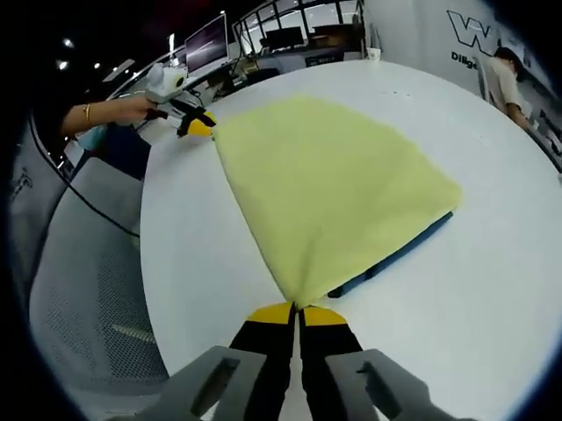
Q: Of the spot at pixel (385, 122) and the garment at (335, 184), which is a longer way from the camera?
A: That would be the spot at pixel (385, 122).
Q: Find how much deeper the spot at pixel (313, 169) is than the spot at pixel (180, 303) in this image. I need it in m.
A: 0.048 m, approximately.
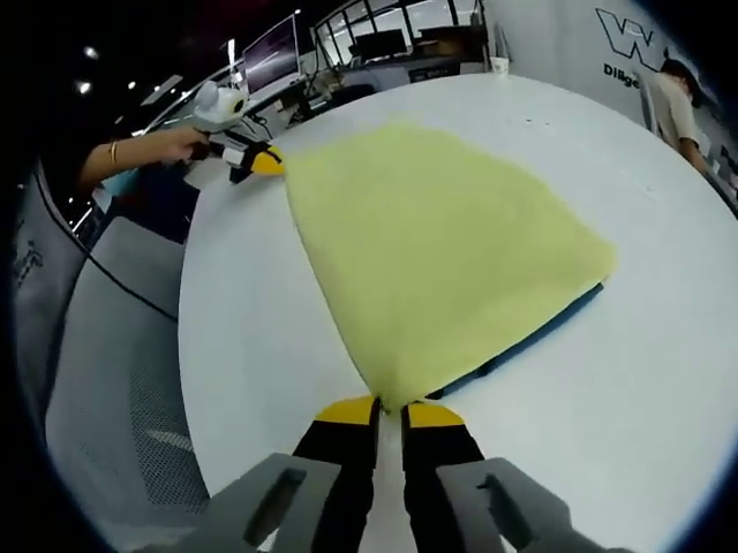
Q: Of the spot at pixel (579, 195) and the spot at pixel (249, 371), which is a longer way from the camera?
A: That would be the spot at pixel (579, 195).
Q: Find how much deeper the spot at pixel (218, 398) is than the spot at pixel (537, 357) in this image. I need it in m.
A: 0.029 m, approximately.
